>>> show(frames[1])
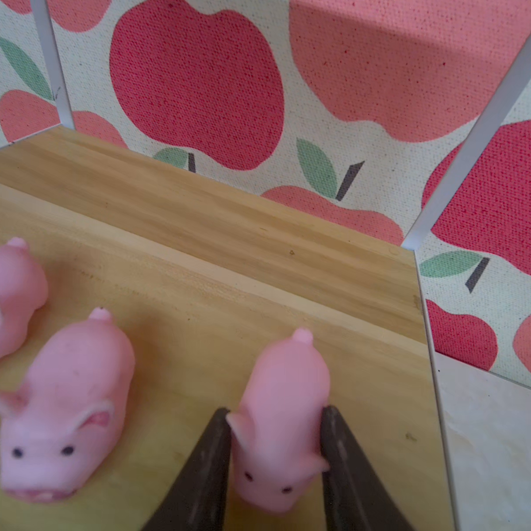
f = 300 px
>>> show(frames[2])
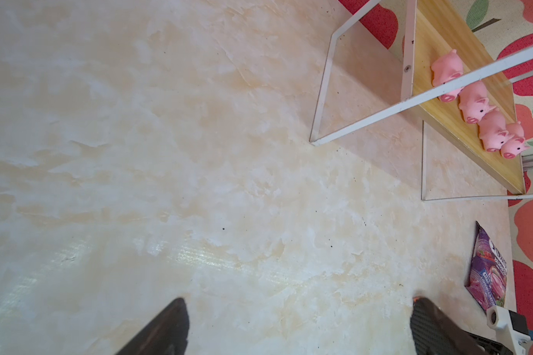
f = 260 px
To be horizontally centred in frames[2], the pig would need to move left.
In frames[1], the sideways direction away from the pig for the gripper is right.
